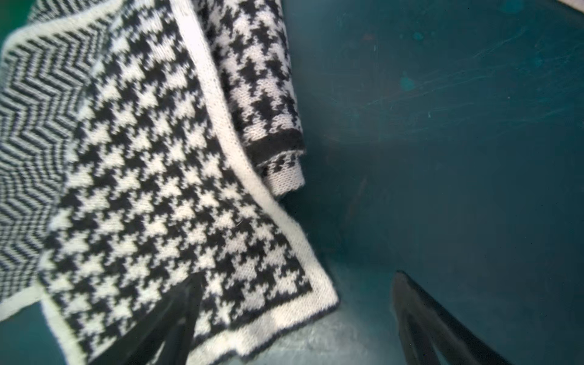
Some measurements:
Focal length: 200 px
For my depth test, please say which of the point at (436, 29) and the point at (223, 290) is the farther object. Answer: The point at (436, 29)
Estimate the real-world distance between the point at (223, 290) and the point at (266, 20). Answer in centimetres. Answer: 19.0 centimetres
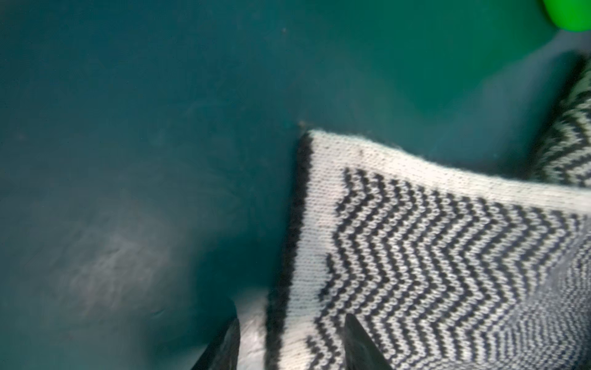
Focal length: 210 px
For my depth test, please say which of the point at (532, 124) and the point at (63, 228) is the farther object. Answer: The point at (532, 124)
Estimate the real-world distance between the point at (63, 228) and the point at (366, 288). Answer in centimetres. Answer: 12.7 centimetres
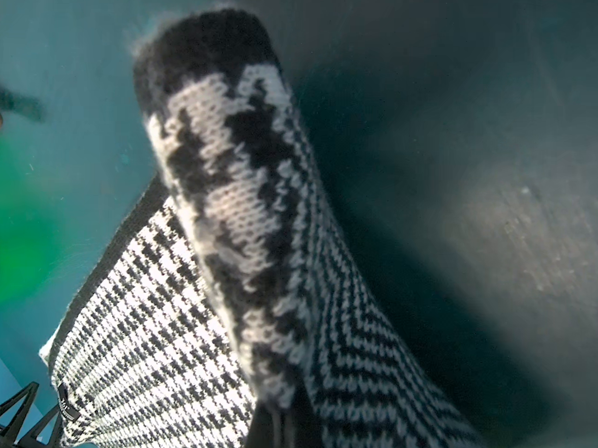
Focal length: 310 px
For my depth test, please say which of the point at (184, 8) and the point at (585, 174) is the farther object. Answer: The point at (184, 8)
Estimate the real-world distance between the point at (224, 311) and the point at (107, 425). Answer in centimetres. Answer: 38.7 centimetres
